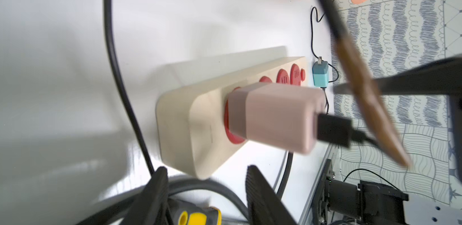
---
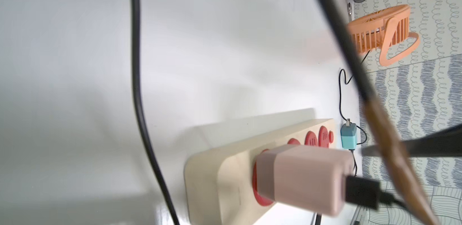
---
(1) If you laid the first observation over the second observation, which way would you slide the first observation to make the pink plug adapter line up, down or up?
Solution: Down.
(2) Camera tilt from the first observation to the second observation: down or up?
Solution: Up.
